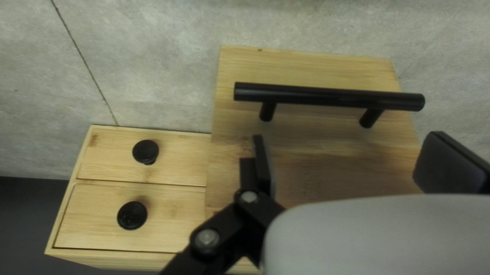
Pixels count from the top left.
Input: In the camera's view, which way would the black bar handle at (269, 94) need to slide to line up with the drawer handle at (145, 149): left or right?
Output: left
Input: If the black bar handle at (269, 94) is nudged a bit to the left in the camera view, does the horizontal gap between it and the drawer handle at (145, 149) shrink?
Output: yes
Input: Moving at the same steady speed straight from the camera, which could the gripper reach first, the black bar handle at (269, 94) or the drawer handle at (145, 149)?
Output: the black bar handle
